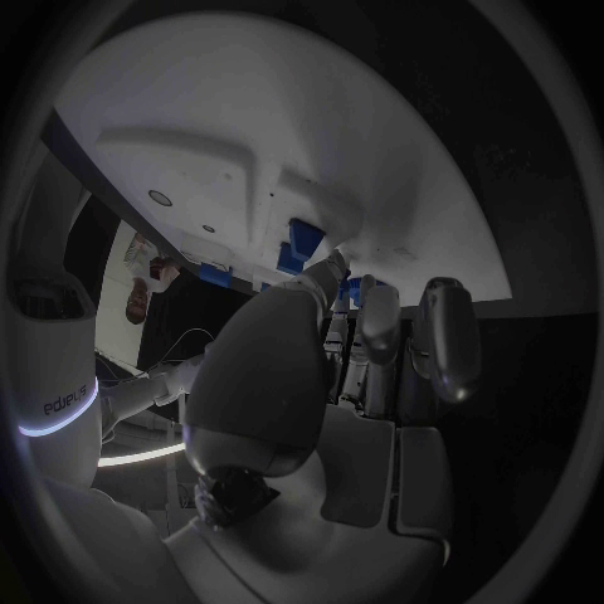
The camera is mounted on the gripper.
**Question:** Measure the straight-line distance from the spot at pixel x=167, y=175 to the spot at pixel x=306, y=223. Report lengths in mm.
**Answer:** about 92 millimeters

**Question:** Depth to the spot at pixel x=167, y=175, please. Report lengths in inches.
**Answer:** about 2.9 inches

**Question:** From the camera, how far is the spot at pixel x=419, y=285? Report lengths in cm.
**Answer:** about 15.5 centimeters

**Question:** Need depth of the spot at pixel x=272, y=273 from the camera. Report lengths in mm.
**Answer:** about 261 millimeters

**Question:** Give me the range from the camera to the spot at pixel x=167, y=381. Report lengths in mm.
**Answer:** about 425 millimeters

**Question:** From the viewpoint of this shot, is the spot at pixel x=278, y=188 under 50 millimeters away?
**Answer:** no

